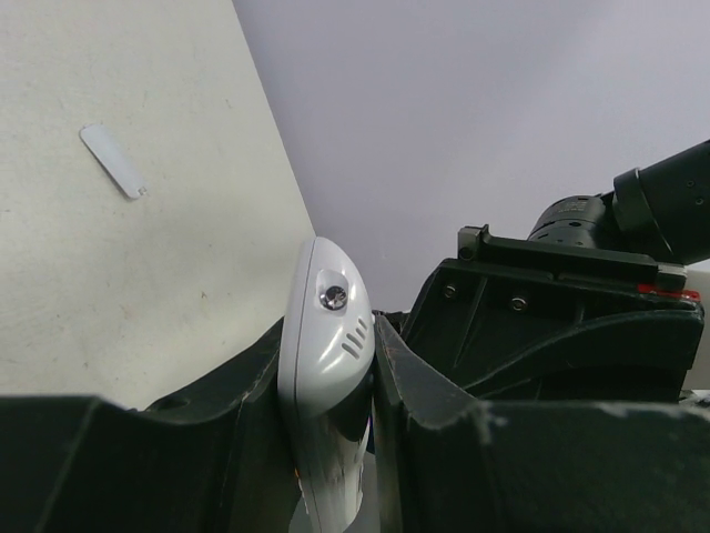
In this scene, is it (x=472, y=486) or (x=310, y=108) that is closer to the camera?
(x=472, y=486)

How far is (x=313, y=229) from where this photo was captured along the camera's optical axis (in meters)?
0.816

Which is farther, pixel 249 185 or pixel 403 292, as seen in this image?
pixel 403 292

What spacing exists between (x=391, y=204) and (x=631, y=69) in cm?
44.2

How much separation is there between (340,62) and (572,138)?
0.419 metres

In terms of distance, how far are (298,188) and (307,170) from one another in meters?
0.038

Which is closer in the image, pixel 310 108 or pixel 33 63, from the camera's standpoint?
pixel 33 63

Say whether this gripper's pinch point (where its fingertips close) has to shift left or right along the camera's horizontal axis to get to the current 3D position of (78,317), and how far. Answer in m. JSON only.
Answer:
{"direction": "left", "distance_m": 0.168}

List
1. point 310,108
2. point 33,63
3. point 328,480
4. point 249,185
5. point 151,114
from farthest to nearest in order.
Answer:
point 310,108, point 249,185, point 151,114, point 33,63, point 328,480

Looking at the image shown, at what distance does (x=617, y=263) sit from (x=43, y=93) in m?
0.361

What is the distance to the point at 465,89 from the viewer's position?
29.08 inches

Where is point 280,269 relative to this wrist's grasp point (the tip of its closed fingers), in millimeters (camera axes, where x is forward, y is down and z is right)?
(456, -20, -96)

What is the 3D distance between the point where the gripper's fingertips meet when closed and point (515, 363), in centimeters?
6.7

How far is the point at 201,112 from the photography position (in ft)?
1.683

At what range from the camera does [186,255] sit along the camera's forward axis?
0.405 meters

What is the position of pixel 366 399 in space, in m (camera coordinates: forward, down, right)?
(0.102, 0.030, 0.003)

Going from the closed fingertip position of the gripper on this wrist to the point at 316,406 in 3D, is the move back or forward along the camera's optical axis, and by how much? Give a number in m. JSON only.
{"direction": "back", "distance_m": 0.062}

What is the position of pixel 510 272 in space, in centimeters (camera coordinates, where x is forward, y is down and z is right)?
(18.4, 0.0, 6.7)

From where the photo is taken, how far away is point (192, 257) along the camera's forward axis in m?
0.412

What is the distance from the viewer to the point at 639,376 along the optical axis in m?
0.170

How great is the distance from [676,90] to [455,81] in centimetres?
34.6

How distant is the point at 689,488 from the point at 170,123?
1.610ft

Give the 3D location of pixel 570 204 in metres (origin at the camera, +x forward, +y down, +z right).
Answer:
(0.258, -0.040, 0.130)

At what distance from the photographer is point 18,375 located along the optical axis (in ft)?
0.744

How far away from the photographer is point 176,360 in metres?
0.349

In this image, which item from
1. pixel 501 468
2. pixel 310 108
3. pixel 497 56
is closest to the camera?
pixel 501 468

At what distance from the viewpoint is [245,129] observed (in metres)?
0.633
